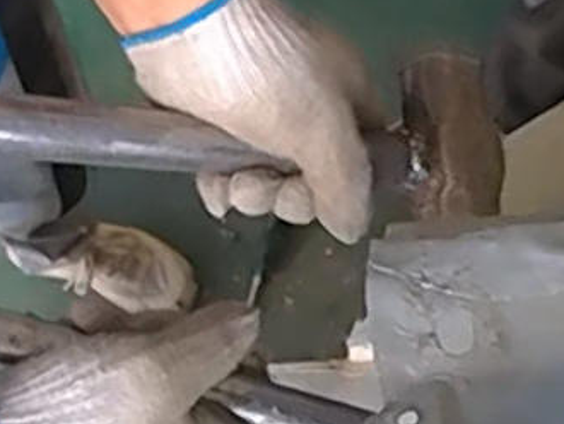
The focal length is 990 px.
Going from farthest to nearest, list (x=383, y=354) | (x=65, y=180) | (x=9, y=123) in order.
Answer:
(x=65, y=180) > (x=9, y=123) > (x=383, y=354)

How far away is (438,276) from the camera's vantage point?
0.934 ft

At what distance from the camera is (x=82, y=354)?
0.40m

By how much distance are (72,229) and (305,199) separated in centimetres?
83.4

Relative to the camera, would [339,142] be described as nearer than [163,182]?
Yes

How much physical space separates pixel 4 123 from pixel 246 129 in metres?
0.10

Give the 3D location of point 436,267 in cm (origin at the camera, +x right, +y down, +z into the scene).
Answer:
(4.4, 1.6, 28.6)

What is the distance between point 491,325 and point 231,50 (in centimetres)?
18.3

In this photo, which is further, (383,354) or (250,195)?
(250,195)

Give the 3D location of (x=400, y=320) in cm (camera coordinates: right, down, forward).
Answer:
(3.3, 3.1, 28.1)

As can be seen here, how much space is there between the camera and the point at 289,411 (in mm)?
444

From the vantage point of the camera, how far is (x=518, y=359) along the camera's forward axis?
10.67 inches

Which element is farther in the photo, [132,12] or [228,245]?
[228,245]

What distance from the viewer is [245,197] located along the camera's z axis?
445 mm

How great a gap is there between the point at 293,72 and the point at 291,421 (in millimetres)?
155

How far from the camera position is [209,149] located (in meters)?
0.44

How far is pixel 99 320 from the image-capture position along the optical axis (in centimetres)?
43.5

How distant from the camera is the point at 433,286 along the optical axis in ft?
0.93

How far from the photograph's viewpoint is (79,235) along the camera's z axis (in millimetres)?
1232

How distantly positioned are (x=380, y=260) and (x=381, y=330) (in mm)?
22

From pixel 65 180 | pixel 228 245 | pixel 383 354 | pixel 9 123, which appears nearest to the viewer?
pixel 383 354

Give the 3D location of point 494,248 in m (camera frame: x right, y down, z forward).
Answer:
(0.061, 0.011, 0.287)

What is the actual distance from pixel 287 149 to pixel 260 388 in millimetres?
109
